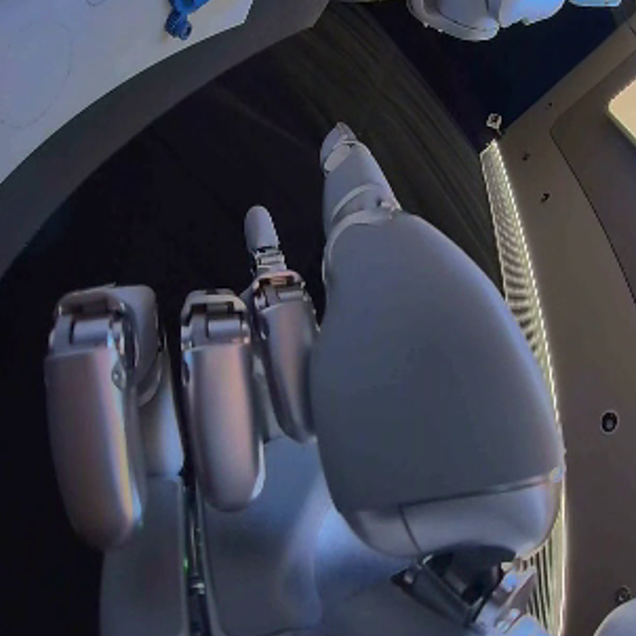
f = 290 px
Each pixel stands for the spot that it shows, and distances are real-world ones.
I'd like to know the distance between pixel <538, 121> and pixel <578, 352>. 1.91 m
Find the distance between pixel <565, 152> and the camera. 1.39 m
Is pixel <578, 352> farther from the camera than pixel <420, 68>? no
